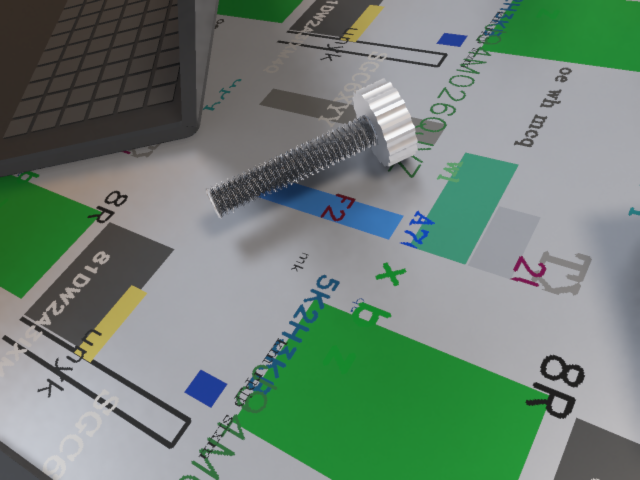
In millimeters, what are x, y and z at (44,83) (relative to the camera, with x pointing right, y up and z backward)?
(-182, 104, -387)

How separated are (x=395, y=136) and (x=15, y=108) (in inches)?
10.32

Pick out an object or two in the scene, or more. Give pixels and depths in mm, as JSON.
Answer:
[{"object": "bolt", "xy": [372, 127], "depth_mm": 266}]

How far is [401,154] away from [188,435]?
0.150m

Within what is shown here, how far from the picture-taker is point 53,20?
446mm

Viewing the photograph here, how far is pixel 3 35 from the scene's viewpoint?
1.478ft

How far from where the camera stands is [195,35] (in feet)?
0.930

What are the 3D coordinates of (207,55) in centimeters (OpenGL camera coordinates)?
(-7.1, 11.6, -36.9)

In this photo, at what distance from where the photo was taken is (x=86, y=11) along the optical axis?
0.440 meters

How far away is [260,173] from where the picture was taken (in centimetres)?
26.5

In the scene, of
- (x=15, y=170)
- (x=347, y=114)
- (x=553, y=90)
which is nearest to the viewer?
(x=553, y=90)

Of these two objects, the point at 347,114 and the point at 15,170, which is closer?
the point at 347,114

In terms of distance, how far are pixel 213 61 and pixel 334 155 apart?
0.507ft

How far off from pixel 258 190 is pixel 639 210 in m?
0.160

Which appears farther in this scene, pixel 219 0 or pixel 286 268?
pixel 219 0

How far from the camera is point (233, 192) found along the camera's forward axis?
10.31 inches

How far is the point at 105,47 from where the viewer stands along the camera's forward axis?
1.305ft

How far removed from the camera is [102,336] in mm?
259
